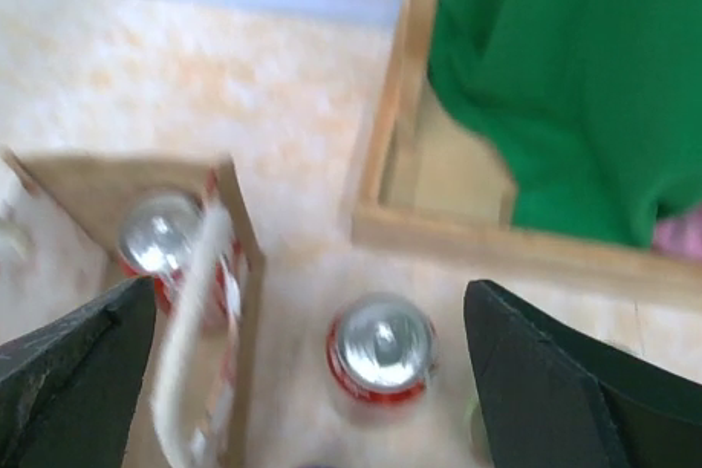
- the red can near (380, 351) physical width: 5.8 cm
- measured distance the red can near (380, 351) to the beverage can near (161, 234): 14.7 cm
- the beverage can near (161, 234) distance from lens: 36.2 cm
- the red can near (380, 351) depth (from camera): 32.6 cm
